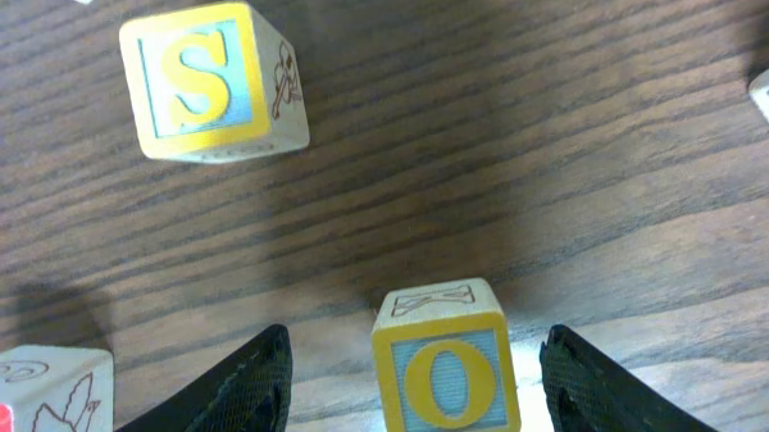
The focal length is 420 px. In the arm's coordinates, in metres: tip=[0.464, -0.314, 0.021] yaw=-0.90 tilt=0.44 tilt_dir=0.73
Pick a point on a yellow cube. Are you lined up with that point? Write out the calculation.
Yellow cube: at (442, 359)
Going straight down, the gripper lands at: (409, 349)
Offset right in the image ≈ 0.007 m
Offset up in the image ≈ 0.001 m
Image right, in the arm's axes = (cos(yaw), sin(yaw)) = (cos(-0.90), sin(-0.90)) = (0.622, -0.783)
Image up, in the arm's axes = (-sin(yaw), cos(yaw)) = (0.783, 0.622)
Move = offset right · image right + offset up · image up = 0.007 · (0.622, -0.783) + 0.001 · (0.783, 0.622) = (0.005, -0.005) m
New position = tip + move = (0.464, -0.314) + (0.005, -0.005) = (0.469, -0.319) m
Length of the move = √(0.005² + (-0.005)²) = 0.007 m
Lined up (within 0.02 m)? 0.007 < 0.02, so yes
